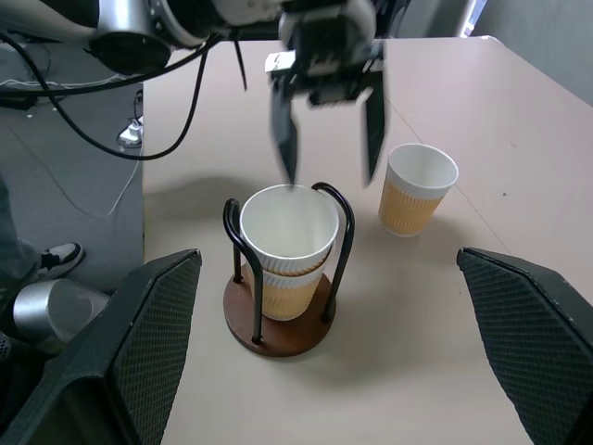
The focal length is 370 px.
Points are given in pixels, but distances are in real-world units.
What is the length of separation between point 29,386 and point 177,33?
1.233 feet

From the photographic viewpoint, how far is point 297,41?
23.2cm

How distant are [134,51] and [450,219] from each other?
0.383m

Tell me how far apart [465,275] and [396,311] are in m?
0.266

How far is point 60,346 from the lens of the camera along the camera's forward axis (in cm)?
40.8

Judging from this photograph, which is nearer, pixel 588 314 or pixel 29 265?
pixel 588 314

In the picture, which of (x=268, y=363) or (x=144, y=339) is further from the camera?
(x=268, y=363)

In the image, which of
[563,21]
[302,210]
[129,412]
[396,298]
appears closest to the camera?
[129,412]

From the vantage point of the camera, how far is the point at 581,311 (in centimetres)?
6.6

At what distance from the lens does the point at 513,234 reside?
0.439 meters

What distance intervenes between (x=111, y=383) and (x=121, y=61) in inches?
13.13

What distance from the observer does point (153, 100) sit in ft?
1.816

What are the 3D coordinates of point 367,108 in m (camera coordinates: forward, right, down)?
(0.268, 0.055, -0.084)

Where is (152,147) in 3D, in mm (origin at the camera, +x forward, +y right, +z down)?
(484, -187, -100)

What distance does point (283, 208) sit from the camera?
0.947ft

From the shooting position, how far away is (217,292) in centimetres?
34.8

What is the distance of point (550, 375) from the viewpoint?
2.64 inches

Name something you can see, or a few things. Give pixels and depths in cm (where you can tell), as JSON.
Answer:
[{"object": "wire cup holder", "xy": [277, 326]}, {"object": "paper cups", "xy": [288, 243], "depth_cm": 30.3}]
